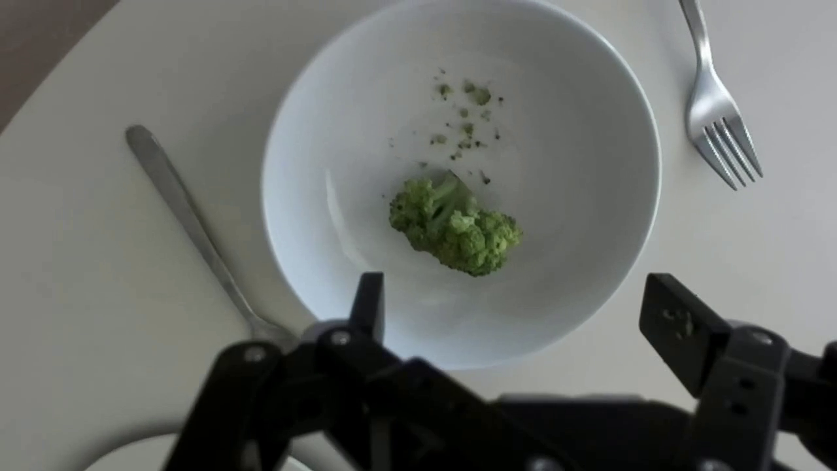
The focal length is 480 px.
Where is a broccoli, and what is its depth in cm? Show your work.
Location: (466, 234)
Edges: (403, 188), (503, 263)
Size in the image = √((503 − 403)² + (263 − 188)²) = 125 px
Real size ≈ 6.6 cm
Depth = focal length × real size / size in the image = 480 × 6.6 / 125 = 25.3 cm
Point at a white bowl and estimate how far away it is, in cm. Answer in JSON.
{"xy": [571, 162], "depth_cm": 25.1}
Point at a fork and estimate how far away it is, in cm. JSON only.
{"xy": [716, 129], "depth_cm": 26.4}
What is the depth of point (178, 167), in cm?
25.5
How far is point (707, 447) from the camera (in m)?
0.073
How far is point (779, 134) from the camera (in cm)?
27.2
